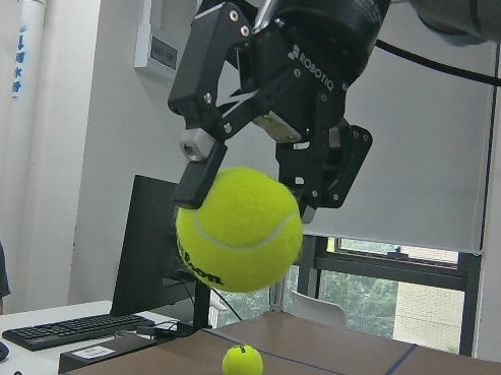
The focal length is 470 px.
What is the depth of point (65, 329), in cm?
128.8
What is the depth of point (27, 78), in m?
2.413
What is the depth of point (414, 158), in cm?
241.5
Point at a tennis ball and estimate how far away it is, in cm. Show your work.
Position in the image: (239, 242)
Opposite edges: (195, 274), (289, 190)
Size in the image = √((289 - 195)² + (274 - 190)²) = 126 px
Real size ≈ 6.6 cm
Distance = focal length · real size / size in the image = 470 · 6.6 / 126 = 24.6 cm
